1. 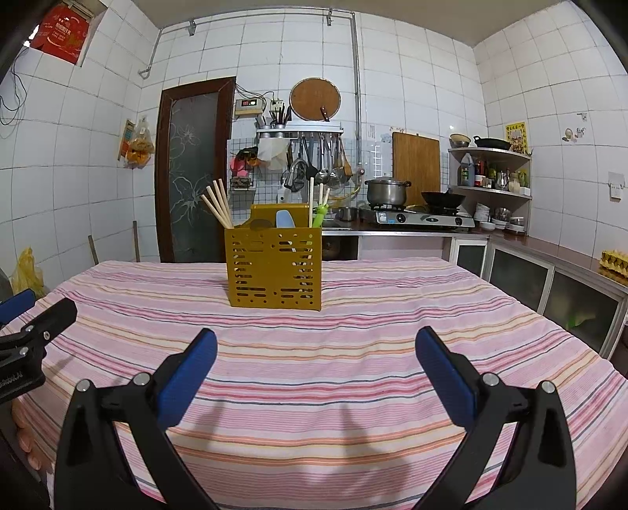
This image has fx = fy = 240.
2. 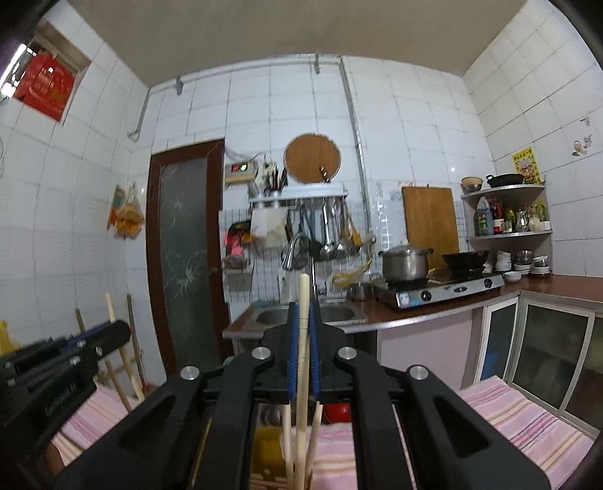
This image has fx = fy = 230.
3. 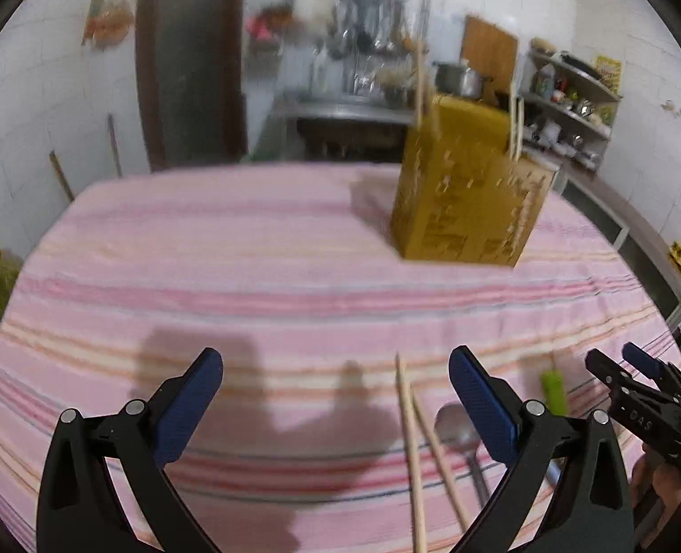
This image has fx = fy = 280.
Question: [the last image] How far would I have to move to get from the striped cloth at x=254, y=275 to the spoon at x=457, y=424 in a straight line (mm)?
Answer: 205 mm

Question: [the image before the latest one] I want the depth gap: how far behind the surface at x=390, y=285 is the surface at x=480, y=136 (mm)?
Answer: 379 mm

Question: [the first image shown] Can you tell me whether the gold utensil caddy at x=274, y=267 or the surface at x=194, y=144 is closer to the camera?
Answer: the gold utensil caddy at x=274, y=267

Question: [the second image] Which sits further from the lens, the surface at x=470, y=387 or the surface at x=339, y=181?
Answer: the surface at x=339, y=181

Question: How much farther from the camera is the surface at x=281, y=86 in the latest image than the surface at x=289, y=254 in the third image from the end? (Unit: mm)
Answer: 810 mm

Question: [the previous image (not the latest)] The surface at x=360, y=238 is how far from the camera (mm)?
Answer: 1359 mm

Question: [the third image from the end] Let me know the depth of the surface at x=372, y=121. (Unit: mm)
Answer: 1572 mm

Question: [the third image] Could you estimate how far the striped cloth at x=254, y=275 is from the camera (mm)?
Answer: 238 mm

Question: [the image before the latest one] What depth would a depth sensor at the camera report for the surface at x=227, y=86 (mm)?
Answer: 1473 mm

